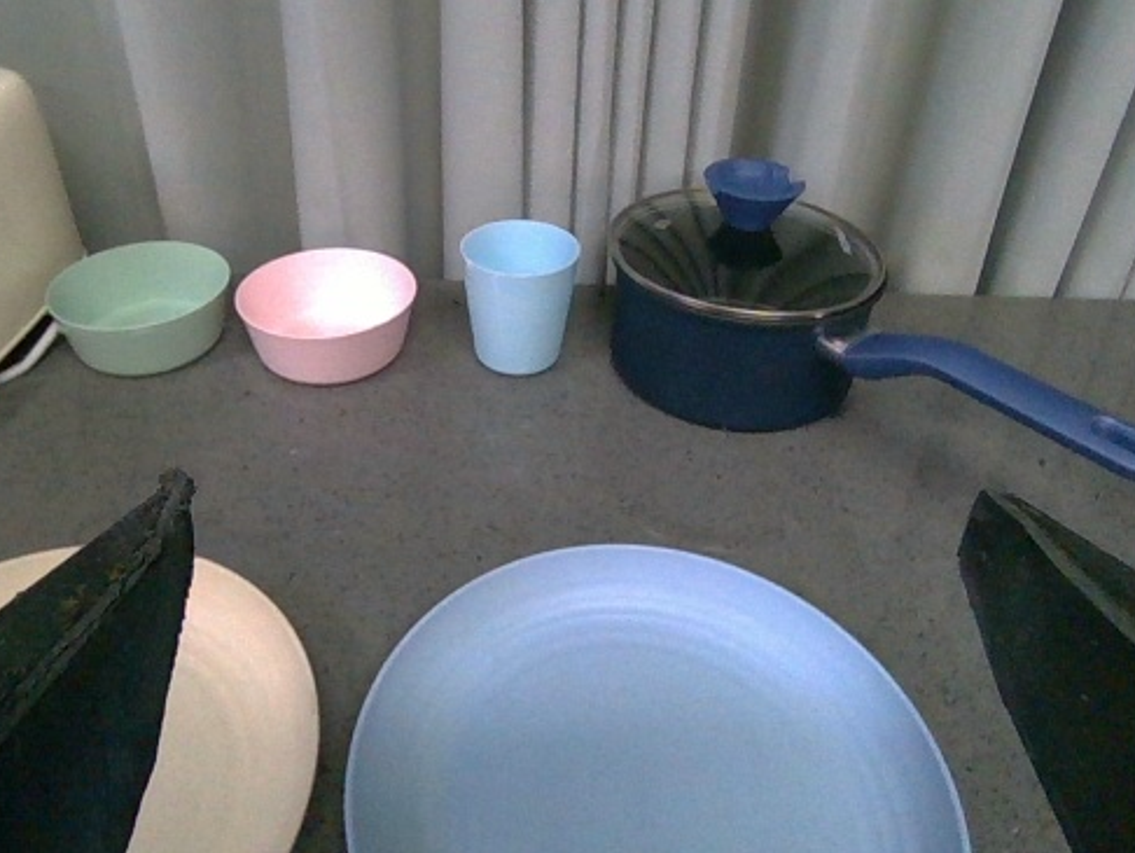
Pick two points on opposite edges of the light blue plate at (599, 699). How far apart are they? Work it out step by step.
True size ≈ 21.3 cm
Opposite edges: (367, 701), (907, 701)
Size in pixels = 907 - 367 = 540 px
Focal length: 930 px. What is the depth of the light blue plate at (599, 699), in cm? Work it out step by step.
Depth = focal length × true size / size in pixels = 930 × 21.3 / 540 = 36.7 cm
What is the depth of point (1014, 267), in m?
0.697
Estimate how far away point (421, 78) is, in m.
0.664
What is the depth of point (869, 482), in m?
0.524
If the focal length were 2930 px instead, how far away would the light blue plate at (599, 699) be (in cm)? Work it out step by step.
Depth = focal length × true size / size in pixels = 2930 × 21.3 / 540 = 115.6 cm
